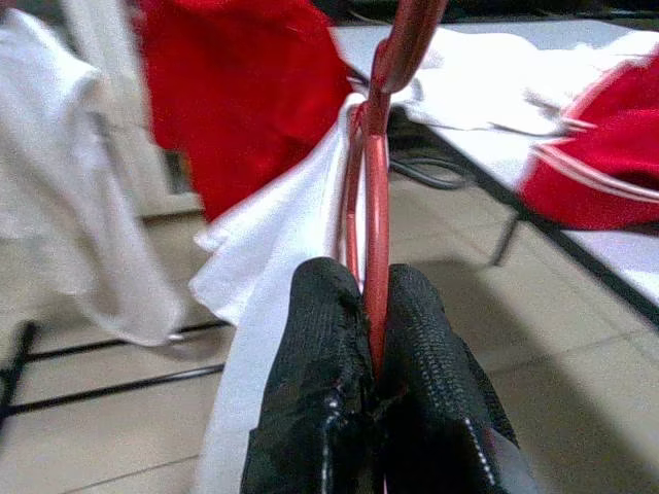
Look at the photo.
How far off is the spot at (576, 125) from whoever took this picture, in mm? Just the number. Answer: 394
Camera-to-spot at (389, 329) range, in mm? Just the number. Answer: 71
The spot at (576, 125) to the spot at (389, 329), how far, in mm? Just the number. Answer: 416
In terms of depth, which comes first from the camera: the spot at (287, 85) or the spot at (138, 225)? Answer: spot at (287, 85)
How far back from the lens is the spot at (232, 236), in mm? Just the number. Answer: 350
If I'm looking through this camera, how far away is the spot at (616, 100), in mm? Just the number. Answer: 401
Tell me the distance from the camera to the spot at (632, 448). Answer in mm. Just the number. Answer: 852
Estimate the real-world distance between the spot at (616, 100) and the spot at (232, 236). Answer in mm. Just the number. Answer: 390
